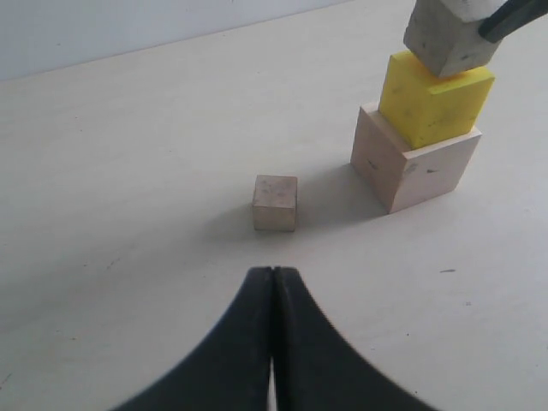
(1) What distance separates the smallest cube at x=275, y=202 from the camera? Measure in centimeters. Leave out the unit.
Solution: 38.7
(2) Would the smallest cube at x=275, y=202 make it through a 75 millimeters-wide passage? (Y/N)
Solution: Y.
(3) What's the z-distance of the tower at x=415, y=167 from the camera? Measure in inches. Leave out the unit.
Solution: 14.9
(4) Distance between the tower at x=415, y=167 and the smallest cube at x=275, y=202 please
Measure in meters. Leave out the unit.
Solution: 0.130
